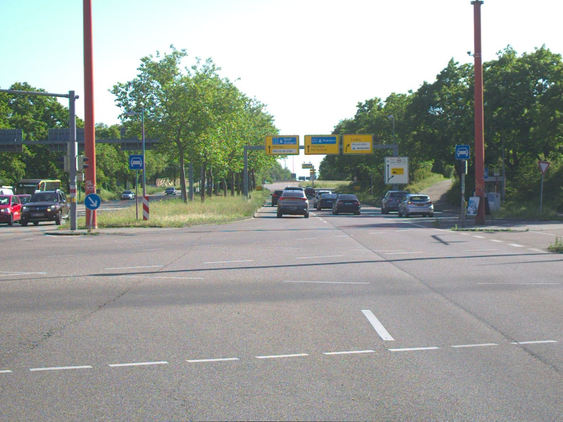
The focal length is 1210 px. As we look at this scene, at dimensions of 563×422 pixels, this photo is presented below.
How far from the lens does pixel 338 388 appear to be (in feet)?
31.9

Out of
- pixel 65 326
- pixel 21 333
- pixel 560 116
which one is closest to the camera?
pixel 21 333

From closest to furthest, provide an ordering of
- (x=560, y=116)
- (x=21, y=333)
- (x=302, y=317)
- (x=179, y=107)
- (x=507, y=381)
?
(x=507, y=381), (x=21, y=333), (x=302, y=317), (x=560, y=116), (x=179, y=107)

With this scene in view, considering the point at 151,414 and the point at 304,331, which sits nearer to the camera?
the point at 151,414

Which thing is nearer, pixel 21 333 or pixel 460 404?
pixel 460 404

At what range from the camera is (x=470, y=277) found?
21324 mm

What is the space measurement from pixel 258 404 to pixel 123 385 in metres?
1.45

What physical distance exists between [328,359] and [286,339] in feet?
4.46

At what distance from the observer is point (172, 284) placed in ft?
64.4

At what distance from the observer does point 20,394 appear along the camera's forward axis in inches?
365

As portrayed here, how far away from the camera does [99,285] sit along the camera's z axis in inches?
772

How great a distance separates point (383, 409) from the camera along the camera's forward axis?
8.74 metres

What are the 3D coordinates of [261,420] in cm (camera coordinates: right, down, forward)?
(-14, 143, 829)

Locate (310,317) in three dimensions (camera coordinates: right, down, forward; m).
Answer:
(0.36, 1.30, 14.82)

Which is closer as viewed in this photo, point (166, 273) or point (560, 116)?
point (166, 273)

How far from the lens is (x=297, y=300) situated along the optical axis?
55.6 feet

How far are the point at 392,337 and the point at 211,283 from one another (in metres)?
7.18

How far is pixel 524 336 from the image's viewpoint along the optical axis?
13.1 meters

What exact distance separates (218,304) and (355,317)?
8.01ft

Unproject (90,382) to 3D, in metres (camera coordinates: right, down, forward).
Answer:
(-1.57, 1.40, 9.91)

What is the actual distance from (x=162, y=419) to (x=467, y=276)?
1365 cm

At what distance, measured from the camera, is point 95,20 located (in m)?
47.8

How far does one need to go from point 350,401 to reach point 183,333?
4270mm
